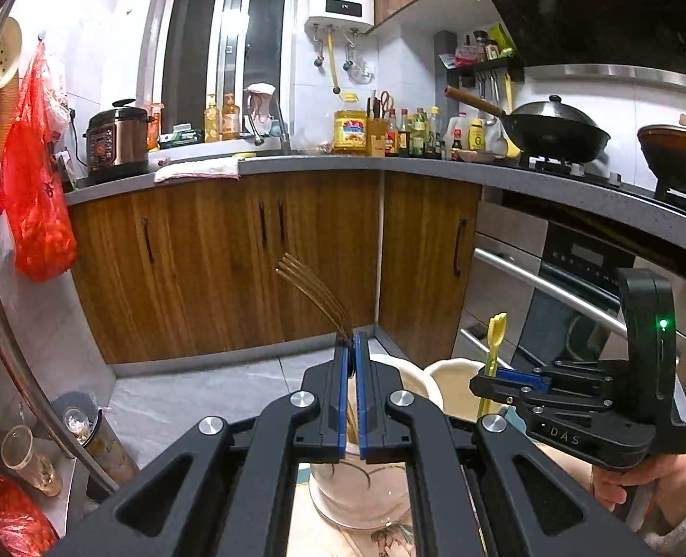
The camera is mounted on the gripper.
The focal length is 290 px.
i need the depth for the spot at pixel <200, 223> About 34 in.
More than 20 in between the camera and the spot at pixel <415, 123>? Yes.
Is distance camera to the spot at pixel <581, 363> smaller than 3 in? No.
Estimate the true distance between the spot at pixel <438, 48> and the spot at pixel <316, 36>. About 25 in.
